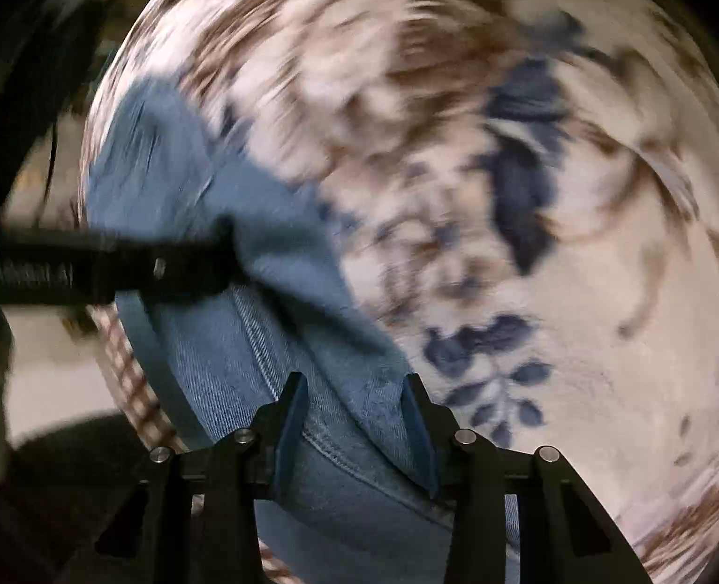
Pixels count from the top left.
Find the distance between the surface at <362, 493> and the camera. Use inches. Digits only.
3.6

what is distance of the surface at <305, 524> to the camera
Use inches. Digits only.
3.3

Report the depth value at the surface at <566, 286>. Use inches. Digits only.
3.3

